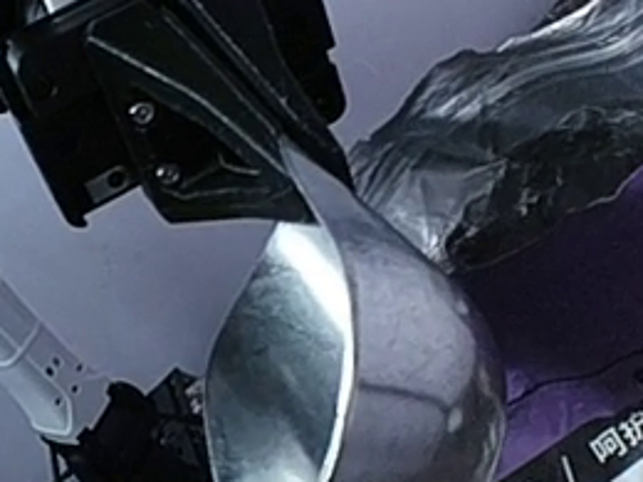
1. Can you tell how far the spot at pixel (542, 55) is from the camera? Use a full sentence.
In camera coordinates, the spot at pixel (542, 55) has a depth of 0.247 metres.
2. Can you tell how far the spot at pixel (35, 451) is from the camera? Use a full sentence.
In camera coordinates, the spot at pixel (35, 451) has a depth of 0.929 metres.
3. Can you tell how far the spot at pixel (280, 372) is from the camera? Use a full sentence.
In camera coordinates, the spot at pixel (280, 372) has a depth of 0.175 metres.
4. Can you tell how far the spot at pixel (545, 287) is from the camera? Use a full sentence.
In camera coordinates, the spot at pixel (545, 287) has a depth of 0.189 metres.
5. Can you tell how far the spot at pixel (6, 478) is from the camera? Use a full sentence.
In camera coordinates, the spot at pixel (6, 478) has a depth of 0.922 metres.
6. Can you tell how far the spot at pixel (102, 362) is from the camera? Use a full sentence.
In camera coordinates, the spot at pixel (102, 362) has a depth of 0.929 metres.
